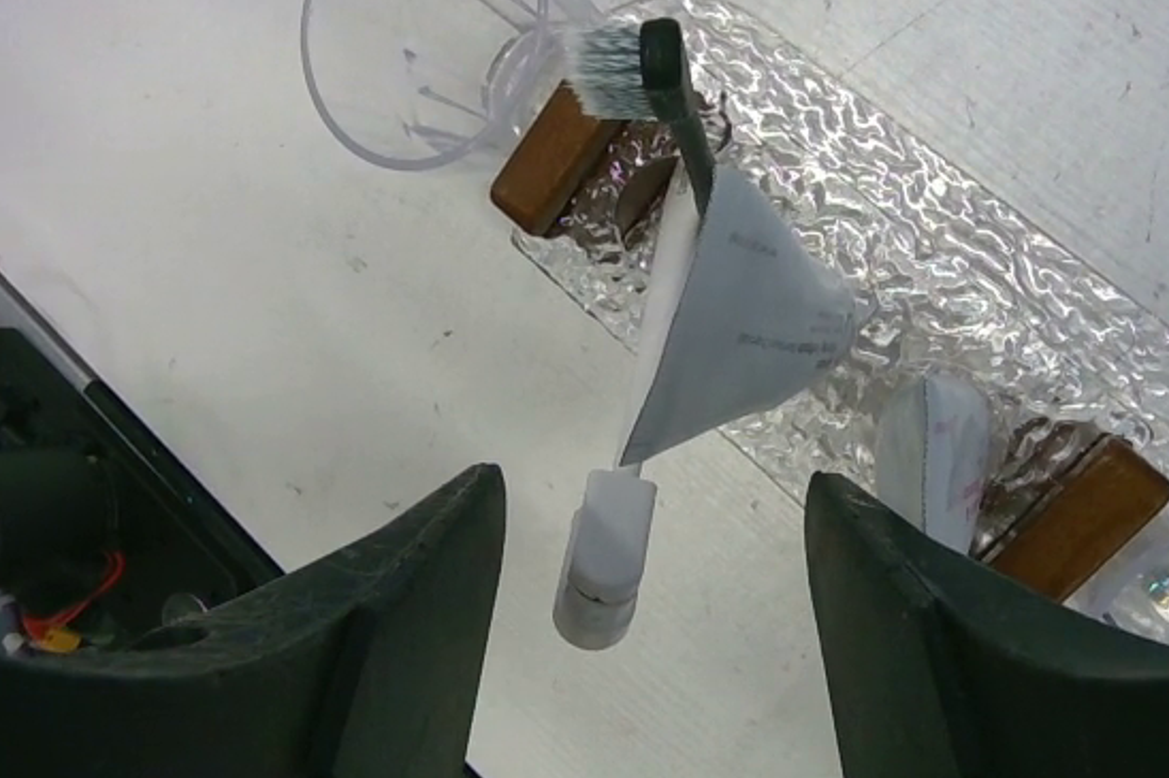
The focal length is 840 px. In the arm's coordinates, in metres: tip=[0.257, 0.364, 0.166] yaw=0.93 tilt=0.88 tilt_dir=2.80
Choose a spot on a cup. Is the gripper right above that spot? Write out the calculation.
Cup: pixel (438, 5)
Spot straight below the gripper: (803, 420)
Error right in the image ≈ -0.124 m
Error up in the image ≈ 0.146 m
Image right, in the arm's axes = (cos(yaw), sin(yaw)) = (cos(0.93), sin(0.93)) = (0.598, 0.802)
Image up, in the arm's axes = (-sin(yaw), cos(yaw)) = (-0.802, 0.598)
Move = error right * image right + error up * image up = -0.124 * (0.598, 0.802) + 0.146 * (-0.802, 0.598) = (-0.191, -0.012) m
Goal = tip + move = (0.257, 0.364) + (-0.191, -0.012) = (0.066, 0.352) m
Distance to move = sqrt((-0.191)^2 + (-0.012)^2) = 0.191 m
Lined up (within 0.02 m)? 0.191 >= 0.02, so no
